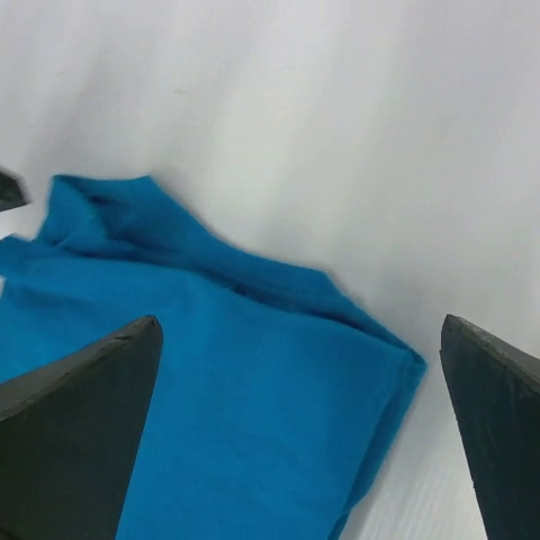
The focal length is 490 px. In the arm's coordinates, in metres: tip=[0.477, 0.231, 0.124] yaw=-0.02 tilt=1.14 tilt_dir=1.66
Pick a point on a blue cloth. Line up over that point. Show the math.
Blue cloth: pixel (287, 377)
Going straight down, the gripper lands at: (352, 353)
Error right in the picture ≈ -0.035 m
Error up in the picture ≈ -0.012 m
Picture right, in the arm's axes = (cos(yaw), sin(yaw)) = (cos(-0.02), sin(-0.02)) = (1.000, -0.020)
Picture up, in the arm's axes = (-sin(yaw), cos(yaw)) = (0.020, 1.000)
Move = error right · picture right + error up · picture up = -0.035 · (1.000, -0.020) + (-0.012) · (0.020, 1.000) = (-0.035, -0.011) m
Goal = tip + move = (0.477, 0.231) + (-0.035, -0.011) = (0.442, 0.220) m
Distance to move = √((-0.035)² + (-0.011)²) = 0.037 m
Already lined up (within 0.02 m)? 0.037 ≥ 0.02, so no
